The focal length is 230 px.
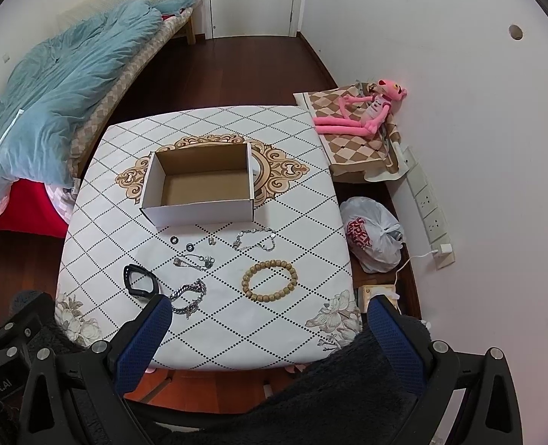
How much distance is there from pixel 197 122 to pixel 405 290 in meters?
0.88

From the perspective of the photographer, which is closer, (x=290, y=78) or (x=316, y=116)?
(x=316, y=116)

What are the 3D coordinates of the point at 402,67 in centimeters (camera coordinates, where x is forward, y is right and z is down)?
(63.7, 48.7, -58.9)

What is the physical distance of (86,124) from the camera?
1.701 feet

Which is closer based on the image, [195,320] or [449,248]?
[195,320]

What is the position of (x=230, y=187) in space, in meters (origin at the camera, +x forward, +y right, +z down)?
(0.426, -0.080, -0.064)

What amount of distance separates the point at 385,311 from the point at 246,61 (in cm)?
195.9

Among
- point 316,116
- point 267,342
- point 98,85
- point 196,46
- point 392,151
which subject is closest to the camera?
point 267,342

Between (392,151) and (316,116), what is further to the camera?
(316,116)

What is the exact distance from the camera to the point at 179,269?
1.154 ft

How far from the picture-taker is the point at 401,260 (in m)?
0.81

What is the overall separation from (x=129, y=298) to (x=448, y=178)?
33.24 inches

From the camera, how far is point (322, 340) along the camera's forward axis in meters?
0.32

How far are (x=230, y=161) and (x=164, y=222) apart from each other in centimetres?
16.3

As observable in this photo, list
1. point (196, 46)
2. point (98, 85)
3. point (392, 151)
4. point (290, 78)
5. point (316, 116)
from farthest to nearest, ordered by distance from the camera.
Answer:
point (196, 46), point (290, 78), point (316, 116), point (392, 151), point (98, 85)

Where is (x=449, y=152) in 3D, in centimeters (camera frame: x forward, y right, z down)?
(53.0, 52.5, -21.2)

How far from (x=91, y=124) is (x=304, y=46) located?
2.02m

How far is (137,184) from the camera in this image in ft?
1.38

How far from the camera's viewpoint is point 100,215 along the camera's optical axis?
1.255 ft

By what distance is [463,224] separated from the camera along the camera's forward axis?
507 millimetres

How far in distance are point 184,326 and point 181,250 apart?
12.6 cm

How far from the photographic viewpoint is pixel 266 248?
378 mm

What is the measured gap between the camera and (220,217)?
14.80 inches
